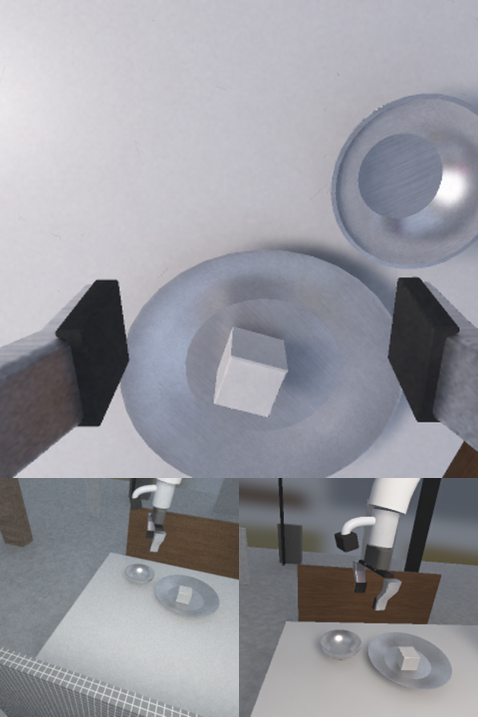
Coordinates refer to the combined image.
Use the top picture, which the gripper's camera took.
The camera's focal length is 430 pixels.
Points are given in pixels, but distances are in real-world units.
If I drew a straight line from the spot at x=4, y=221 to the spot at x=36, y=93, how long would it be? The distance of the spot at x=4, y=221 from the spot at x=36, y=93 is about 3.7 in.
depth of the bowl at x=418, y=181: The bowl at x=418, y=181 sits 11.7 in from the camera.
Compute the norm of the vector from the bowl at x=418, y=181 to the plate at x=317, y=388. Measured point to point, the bowl at x=418, y=181 and the plate at x=317, y=388 are 7.4 in apart.
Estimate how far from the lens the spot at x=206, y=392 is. Along the camera's viewing axis, the spot at x=206, y=392 is 14.1 in out.
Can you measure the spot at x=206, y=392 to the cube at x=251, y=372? A straight line from the spot at x=206, y=392 to the cube at x=251, y=372 would be 3.0 in long.
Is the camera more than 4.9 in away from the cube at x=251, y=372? Yes.
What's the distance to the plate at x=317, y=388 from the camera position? The camera depth at the plate at x=317, y=388 is 14.0 in.
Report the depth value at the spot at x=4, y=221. From the lens, the spot at x=4, y=221 is about 12.6 in away.
